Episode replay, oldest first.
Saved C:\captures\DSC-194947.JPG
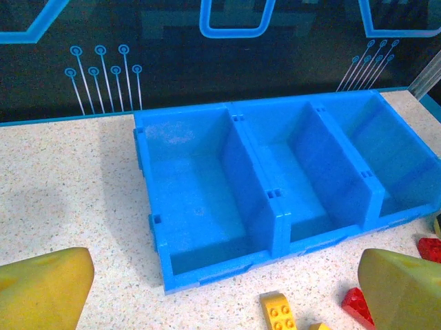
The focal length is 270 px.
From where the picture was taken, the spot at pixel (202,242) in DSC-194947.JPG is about 40.3 cm away.
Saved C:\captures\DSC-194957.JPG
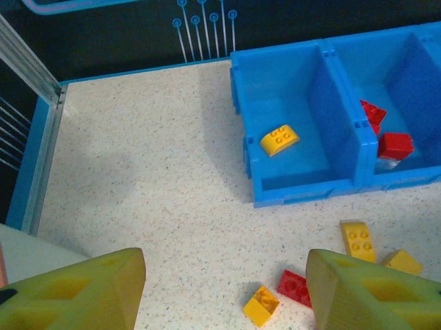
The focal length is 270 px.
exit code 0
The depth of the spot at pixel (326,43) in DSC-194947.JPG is 57.4 cm.
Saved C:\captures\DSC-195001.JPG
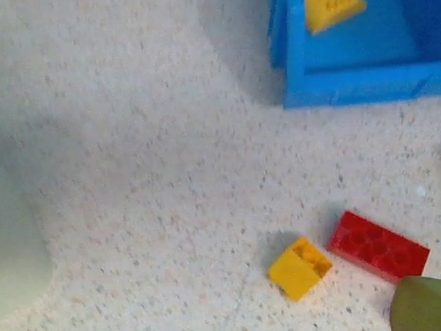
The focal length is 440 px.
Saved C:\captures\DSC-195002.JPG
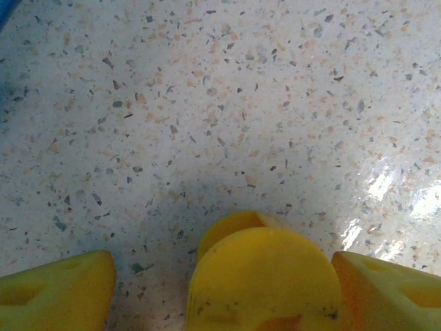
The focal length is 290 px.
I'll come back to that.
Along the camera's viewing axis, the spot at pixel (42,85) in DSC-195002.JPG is 10.1 cm out.
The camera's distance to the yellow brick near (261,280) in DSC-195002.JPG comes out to 6.9 cm.
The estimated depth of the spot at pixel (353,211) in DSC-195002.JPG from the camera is 10.2 cm.
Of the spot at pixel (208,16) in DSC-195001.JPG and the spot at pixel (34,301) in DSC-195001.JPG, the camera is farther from the spot at pixel (208,16) in DSC-195001.JPG.
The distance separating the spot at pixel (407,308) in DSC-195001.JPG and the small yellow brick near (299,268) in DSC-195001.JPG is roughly 24.6 cm.
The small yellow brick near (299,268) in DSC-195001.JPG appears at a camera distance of 33.6 cm.
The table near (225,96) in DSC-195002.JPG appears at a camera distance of 10.2 cm.
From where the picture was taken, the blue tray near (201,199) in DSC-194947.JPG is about 44.3 cm away.
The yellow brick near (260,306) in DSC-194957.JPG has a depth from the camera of 33.7 cm.
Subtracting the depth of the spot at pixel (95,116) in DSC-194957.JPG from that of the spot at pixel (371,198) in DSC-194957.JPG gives -12.6 cm.
